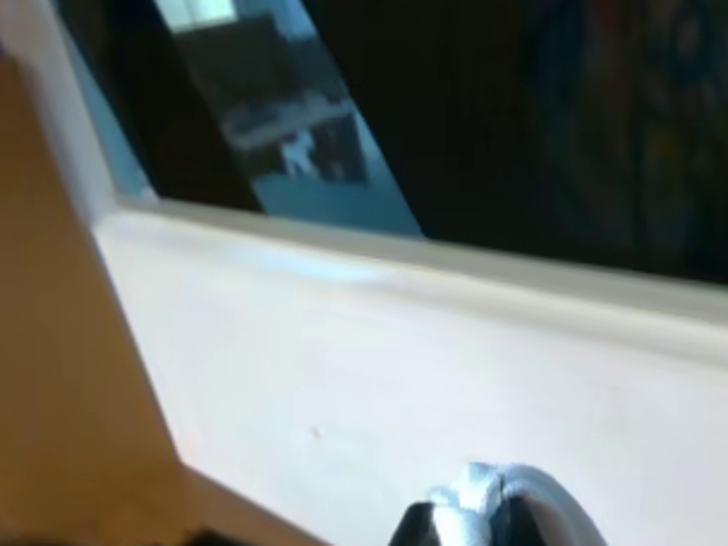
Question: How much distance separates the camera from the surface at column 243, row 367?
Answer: 86.5 cm

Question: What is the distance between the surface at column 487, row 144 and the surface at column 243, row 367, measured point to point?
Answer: 42.9 cm

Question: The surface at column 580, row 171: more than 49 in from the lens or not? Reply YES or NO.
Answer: NO

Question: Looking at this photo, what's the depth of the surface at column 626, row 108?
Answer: 45.6 cm

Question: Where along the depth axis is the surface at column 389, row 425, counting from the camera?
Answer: 70.2 cm

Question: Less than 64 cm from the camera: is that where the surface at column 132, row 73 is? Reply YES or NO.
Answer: NO

